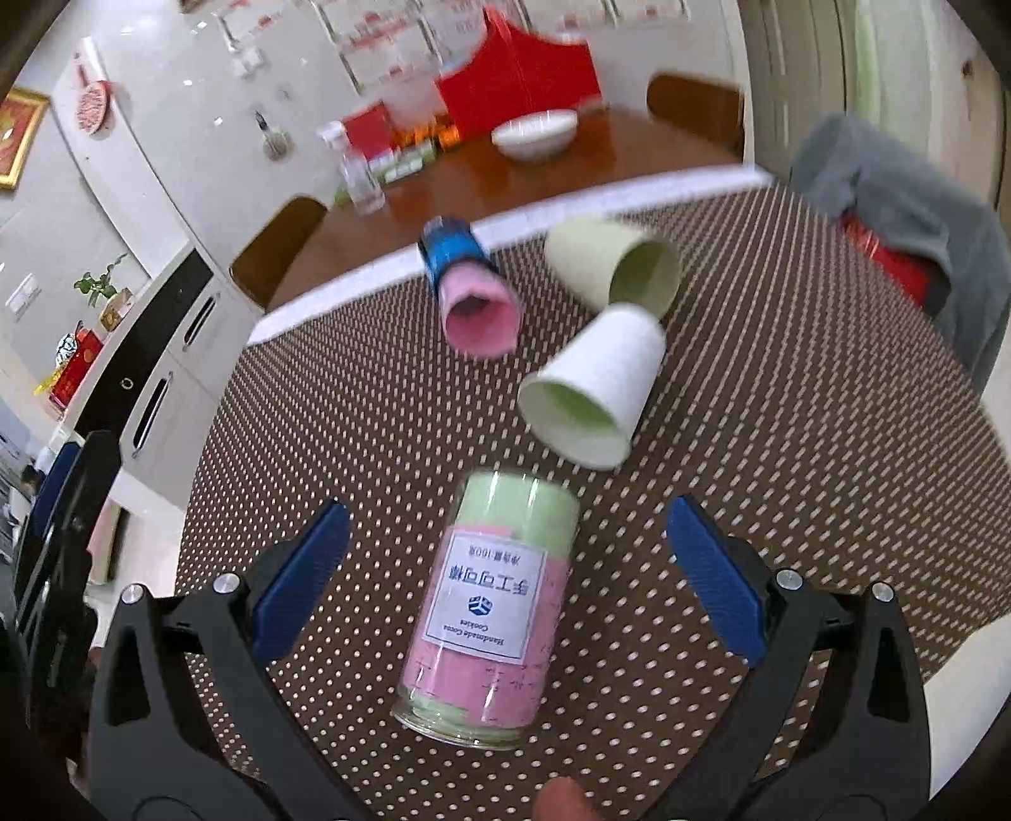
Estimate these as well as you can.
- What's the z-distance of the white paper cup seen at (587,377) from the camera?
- 7.8 in from the camera.
